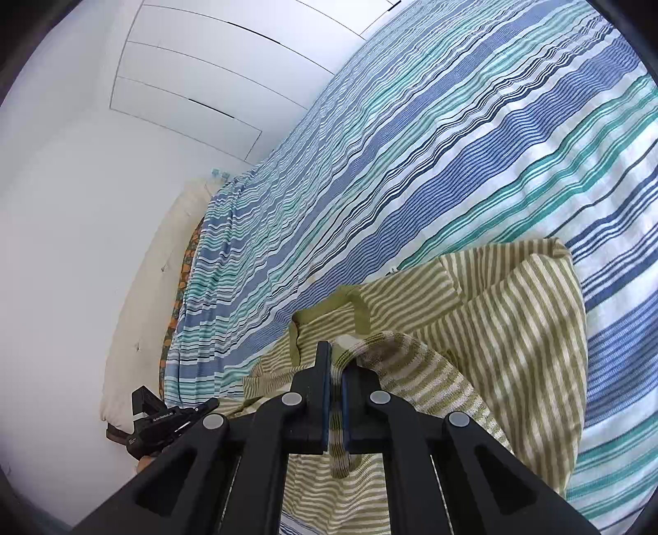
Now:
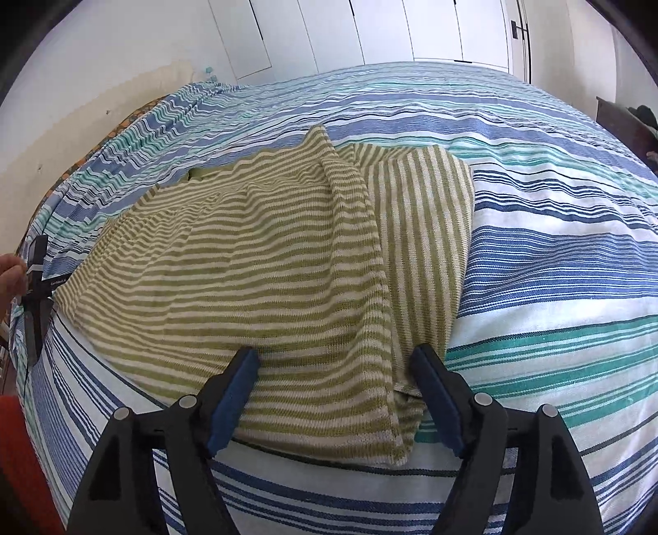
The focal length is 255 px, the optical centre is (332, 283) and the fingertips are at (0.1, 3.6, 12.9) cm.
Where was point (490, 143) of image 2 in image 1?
[551, 151]
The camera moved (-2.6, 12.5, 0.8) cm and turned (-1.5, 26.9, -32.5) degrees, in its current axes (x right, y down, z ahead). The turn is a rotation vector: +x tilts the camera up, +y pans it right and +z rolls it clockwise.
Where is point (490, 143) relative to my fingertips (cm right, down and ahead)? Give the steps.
Same point in image 1: (551, 151)
Lens distortion: too large to triangulate
Depth ≈ 18.6 cm
Right of the camera ≈ 15.6 cm
Down from the camera ≈ -13.7 cm
From the fingertips = (right, down, depth) − fingertips = (15.6, -13.7, 18.6) − (0.1, 3.6, 12.9) = (15.5, -17.3, 5.7) cm
Between the fingers? no
